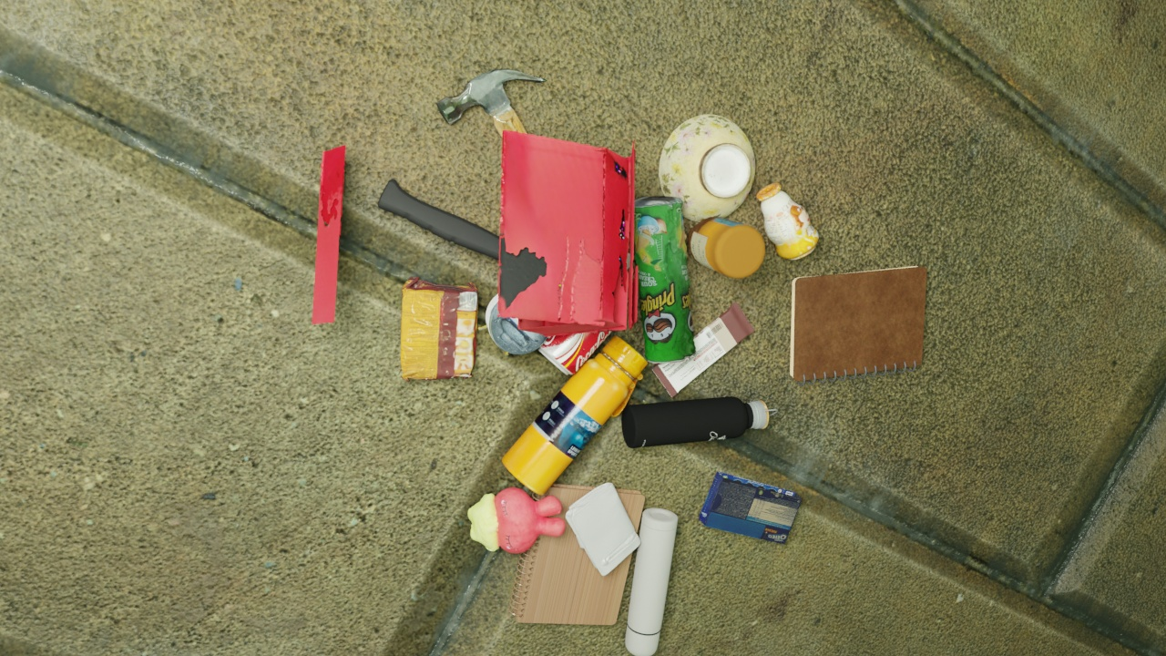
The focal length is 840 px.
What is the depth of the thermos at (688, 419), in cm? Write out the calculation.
Opposite edges: (622, 424), (772, 411)
Physical span across the view ~ 21.9 cm
Span in pixels = sqrt((772 - 622)**2 + (424 - 411)**2) = 151 px
Distance = focal length * physical span / span in pixels = 840 * 21.9 / 151 = 121.8 cm
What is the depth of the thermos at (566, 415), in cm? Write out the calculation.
Opposite edges: (637, 351), (517, 480)
Physical span across the view ~ 24.2 cm
Span in pixels = sqrt((637 - 517)**2 + (480 - 351)**2) = 176 px
Distance = focal length * physical span / span in pixels = 840 * 24.2 / 176 = 115.5 cm
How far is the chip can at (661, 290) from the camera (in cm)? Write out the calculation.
Opposite edges: (655, 196), (669, 362)
Physical span across the view ~ 22.6 cm
Span in pixels = sqrt((669 - 655)**2 + (362 - 196)**2) = 167 px
Distance = focal length * physical span / span in pixels = 840 * 22.6 / 167 = 113.7 cm
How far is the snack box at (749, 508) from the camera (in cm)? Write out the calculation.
Opposite edges: (706, 497), (794, 521)
Physical span across the view ~ 14.1 cm
Span in pixels = sqrt((794 - 706)**2 + (521 - 497)**2) = 91 px
Distance = focal length * physical span / span in pixels = 840 * 14.1 / 91 = 130.2 cm
